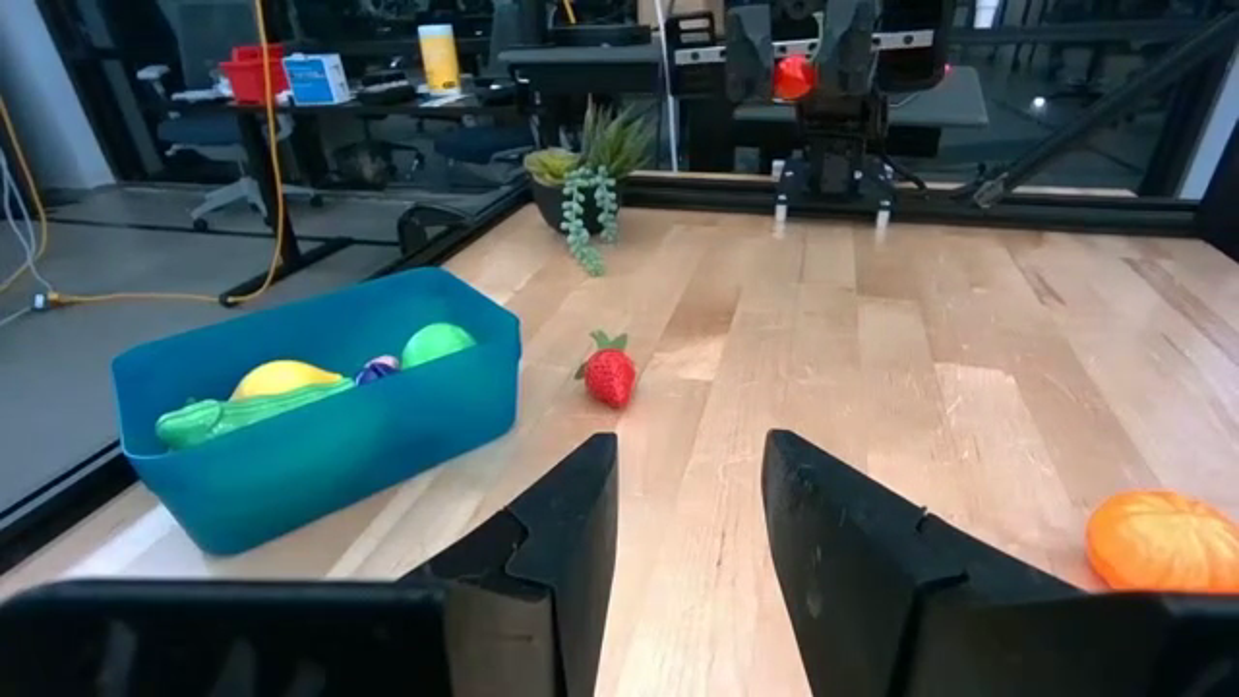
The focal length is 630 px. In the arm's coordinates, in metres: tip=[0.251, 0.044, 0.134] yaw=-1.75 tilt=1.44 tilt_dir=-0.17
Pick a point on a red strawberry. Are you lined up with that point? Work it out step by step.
Red strawberry: at (608, 370)
Going straight down, the gripper lands: below the image
Error right in the image ≈ -0.023 m
Error up in the image ≈ 0.244 m
Image right, in the arm's axes = (cos(yaw), sin(yaw)) = (cos(-1.75), sin(-1.75)) = (-0.178, -0.984)
Image up, in the arm's axes = (-sin(yaw), cos(yaw)) = (0.984, -0.178)
Move = error right × image right + error up × image up = -0.023 × (-0.178, -0.984) + 0.244 × (0.984, -0.178) = (0.244, -0.021) m
New position = tip + move = (0.251, 0.044) + (0.244, -0.021) = (0.495, 0.023) m
Distance to move = √(0.244² + (-0.021)²) = 0.245 m
Lined up (within 0.02 m)? 0.245 ≥ 0.02, so no
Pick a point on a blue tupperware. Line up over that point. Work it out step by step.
Blue tupperware: at (291, 467)
Going straight down, the gripper lands: below the image
Error right in the image ≈ -0.166 m
Error up in the image ≈ 0.142 m
Image right, in the arm's axes = (cos(yaw), sin(yaw)) = (cos(-1.75), sin(-1.75)) = (-0.178, -0.984)
Image up, in the arm's axes = (-sin(yaw), cos(yaw)) = (0.984, -0.178)
Move = error right × image right + error up × image up = -0.166 × (-0.178, -0.984) + 0.142 × (0.984, -0.178) = (0.169, 0.138) m
New position = tip + move = (0.251, 0.044) + (0.169, 0.138) = (0.420, 0.182) m
Distance to move = √(0.169² + 0.138²) = 0.218 m
Already lined up (within 0.02 m)? 0.218 ≥ 0.02, so no
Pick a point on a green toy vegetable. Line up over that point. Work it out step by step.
Green toy vegetable: at (200, 423)
Going straight down, the gripper lands: below the image
Error right in the image ≈ -0.209 m
Error up in the image ≈ 0.152 m
Image right, in the arm's axes = (cos(yaw), sin(yaw)) = (cos(-1.75), sin(-1.75)) = (-0.178, -0.984)
Image up, in the arm's axes = (-sin(yaw), cos(yaw)) = (0.984, -0.178)
Move = error right × image right + error up × image up = -0.209 × (-0.178, -0.984) + 0.152 × (0.984, -0.178) = (0.187, 0.179) m
New position = tip + move = (0.251, 0.044) + (0.187, 0.179) = (0.438, 0.223) m
Distance to move = √(0.187² + 0.179²) = 0.259 m
Already lined up (within 0.02 m)? 0.259 ≥ 0.02, so no
